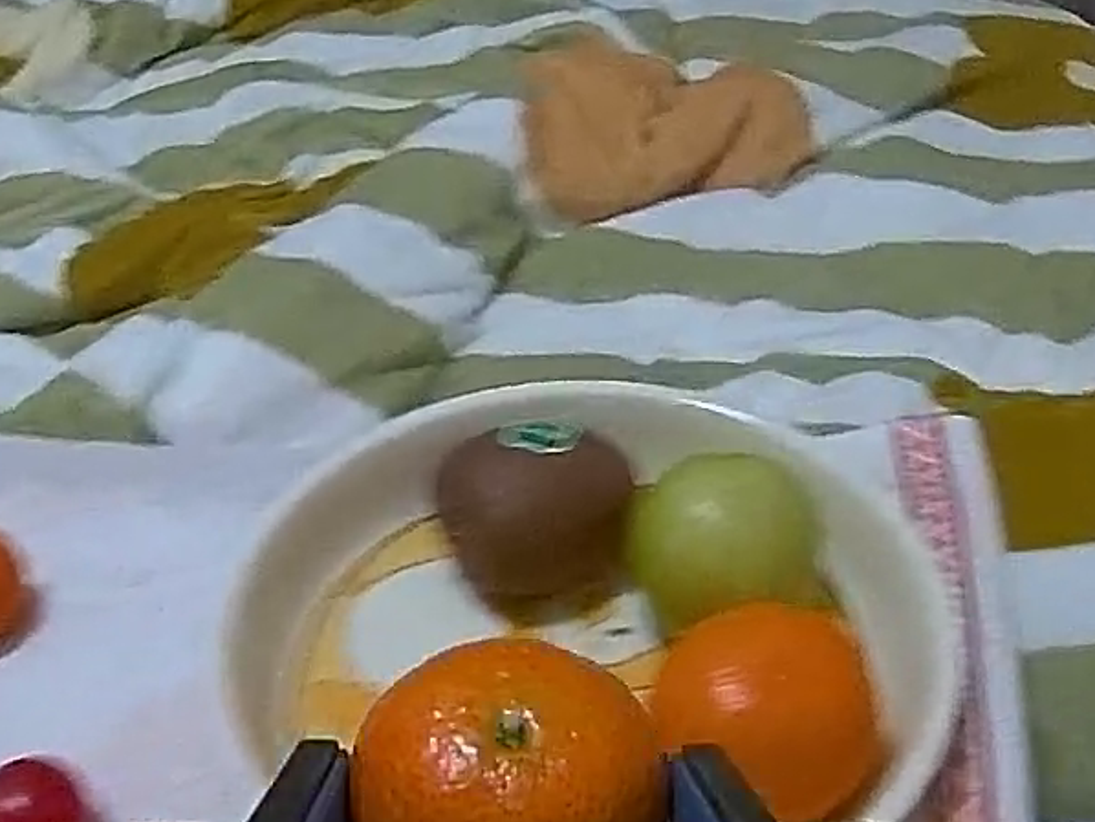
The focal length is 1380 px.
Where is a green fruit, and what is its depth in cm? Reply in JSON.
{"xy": [731, 539], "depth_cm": 36.2}
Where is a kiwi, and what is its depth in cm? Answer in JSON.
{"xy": [533, 511], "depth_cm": 38.7}
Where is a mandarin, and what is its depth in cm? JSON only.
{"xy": [511, 800], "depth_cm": 12.3}
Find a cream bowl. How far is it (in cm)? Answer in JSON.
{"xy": [923, 590], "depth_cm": 36.3}
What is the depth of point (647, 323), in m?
0.84
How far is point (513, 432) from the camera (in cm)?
40.1
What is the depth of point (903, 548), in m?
0.38
